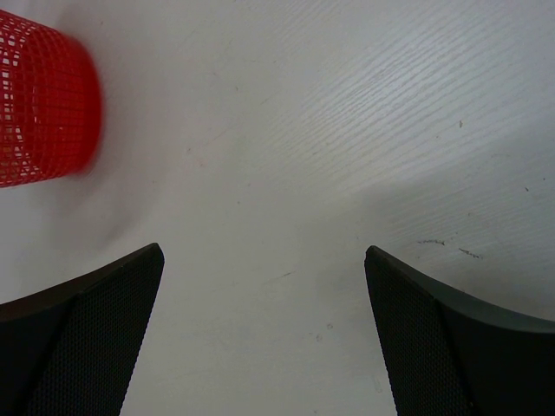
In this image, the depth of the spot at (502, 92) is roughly 18.1 centimetres.
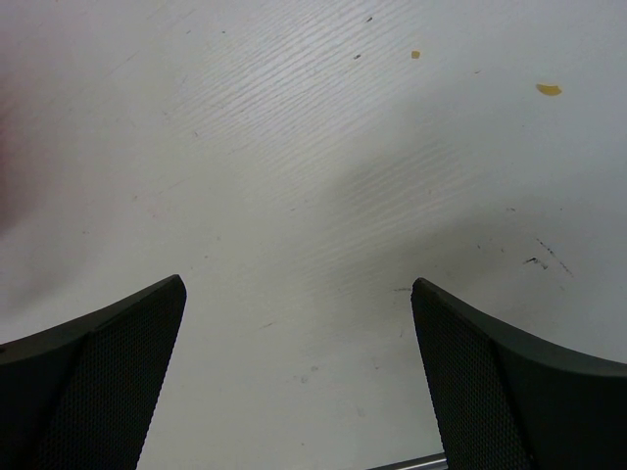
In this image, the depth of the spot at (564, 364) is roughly 6.8 centimetres.
